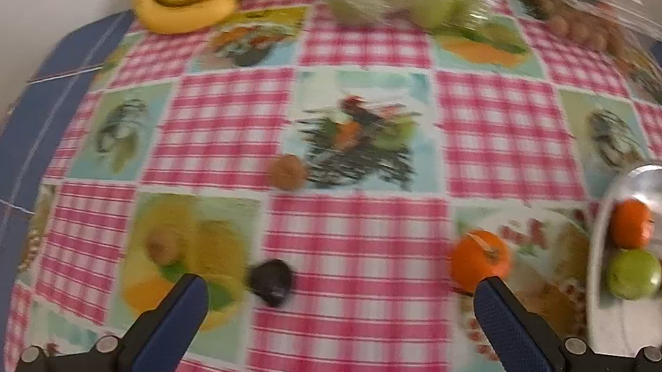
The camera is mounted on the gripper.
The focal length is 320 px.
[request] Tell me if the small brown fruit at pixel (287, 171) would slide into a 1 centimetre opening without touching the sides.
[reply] no
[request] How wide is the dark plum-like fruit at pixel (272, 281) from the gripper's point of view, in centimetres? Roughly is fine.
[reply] The estimated width of the dark plum-like fruit at pixel (272, 281) is 3 centimetres.
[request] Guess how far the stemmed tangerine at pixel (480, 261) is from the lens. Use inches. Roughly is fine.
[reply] From where the picture was taken, the stemmed tangerine at pixel (480, 261) is about 6 inches away.
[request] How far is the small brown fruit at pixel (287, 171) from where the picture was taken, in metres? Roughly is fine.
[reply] Relative to the camera, the small brown fruit at pixel (287, 171) sits at a depth of 0.21 metres.
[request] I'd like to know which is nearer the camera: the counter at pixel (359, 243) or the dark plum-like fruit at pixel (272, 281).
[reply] Between the counter at pixel (359, 243) and the dark plum-like fruit at pixel (272, 281), the one closer to the camera is the dark plum-like fruit.
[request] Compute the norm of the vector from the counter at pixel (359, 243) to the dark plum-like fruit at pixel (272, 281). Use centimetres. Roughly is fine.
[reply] The direct distance between the counter at pixel (359, 243) and the dark plum-like fruit at pixel (272, 281) works out to 6 centimetres.
